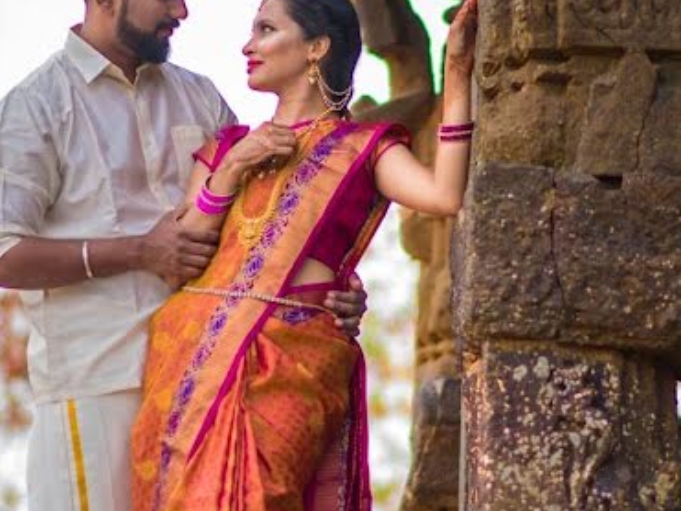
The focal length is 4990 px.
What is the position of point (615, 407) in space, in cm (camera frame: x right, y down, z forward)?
(56, 31, 1016)

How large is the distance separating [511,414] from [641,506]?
1.06 feet

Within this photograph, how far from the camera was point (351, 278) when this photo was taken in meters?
11.7

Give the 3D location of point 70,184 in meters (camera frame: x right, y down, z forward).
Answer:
(-0.64, -0.17, 11.86)

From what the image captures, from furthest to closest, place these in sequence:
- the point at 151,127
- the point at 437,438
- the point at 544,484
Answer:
the point at 437,438
the point at 151,127
the point at 544,484

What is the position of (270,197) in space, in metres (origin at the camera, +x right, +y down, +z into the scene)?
(-0.16, -0.13, 11.51)

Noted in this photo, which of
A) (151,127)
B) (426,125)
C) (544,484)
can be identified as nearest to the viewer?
(544,484)

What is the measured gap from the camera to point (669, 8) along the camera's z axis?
10.5m

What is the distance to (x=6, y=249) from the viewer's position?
11602 millimetres

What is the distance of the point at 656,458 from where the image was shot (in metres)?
10.2

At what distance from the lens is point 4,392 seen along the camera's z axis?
142 feet

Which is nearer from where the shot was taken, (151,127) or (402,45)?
(151,127)

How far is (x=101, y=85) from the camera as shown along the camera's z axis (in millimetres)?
12010

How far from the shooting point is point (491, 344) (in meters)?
10.2

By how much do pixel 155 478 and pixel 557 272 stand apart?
154cm

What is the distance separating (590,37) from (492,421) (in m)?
0.88

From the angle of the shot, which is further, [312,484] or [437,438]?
[437,438]

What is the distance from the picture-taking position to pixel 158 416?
11.4m

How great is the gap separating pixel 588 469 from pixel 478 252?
50 centimetres

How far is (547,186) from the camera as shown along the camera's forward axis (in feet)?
33.5

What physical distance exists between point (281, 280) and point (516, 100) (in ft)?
3.46

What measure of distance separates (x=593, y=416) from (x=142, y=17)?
2245 millimetres

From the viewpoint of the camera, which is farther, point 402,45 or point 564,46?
point 402,45
